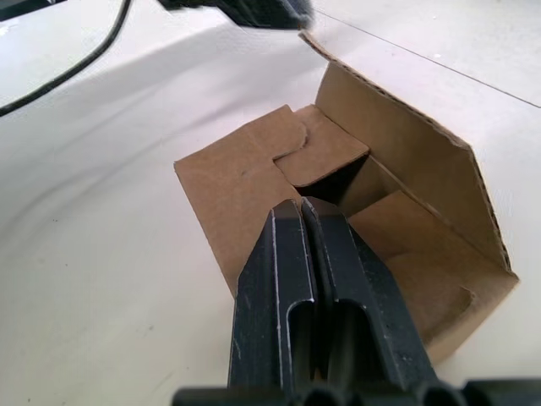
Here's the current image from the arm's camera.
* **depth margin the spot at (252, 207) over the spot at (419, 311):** 0.03m
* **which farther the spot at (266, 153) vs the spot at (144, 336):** the spot at (144, 336)
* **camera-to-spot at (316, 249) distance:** 0.07m
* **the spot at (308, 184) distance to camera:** 0.12m
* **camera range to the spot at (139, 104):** 0.29m
